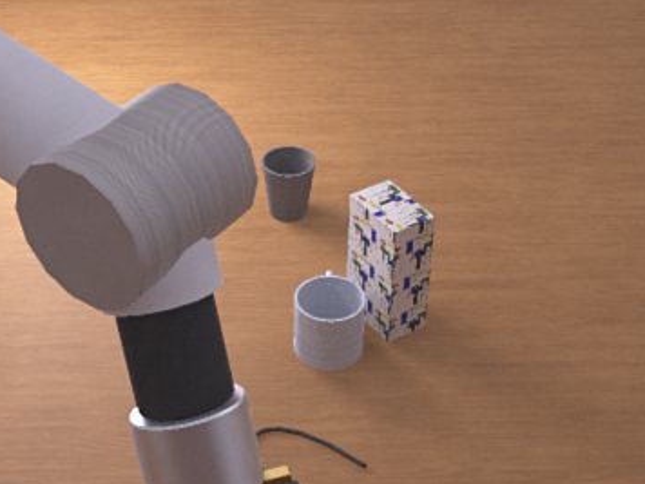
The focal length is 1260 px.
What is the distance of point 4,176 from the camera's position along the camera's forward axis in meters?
0.818

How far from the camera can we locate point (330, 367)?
5.110 feet

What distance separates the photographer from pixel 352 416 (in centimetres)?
150.0

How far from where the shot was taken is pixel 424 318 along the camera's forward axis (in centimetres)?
162.1

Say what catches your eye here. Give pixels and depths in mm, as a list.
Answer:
- cup (288, 182): 1744 mm
- mug (328, 336): 1526 mm
- box (390, 258): 1525 mm

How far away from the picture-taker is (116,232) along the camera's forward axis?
0.760m

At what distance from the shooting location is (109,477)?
1415 mm

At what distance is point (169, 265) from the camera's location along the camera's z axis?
0.794m
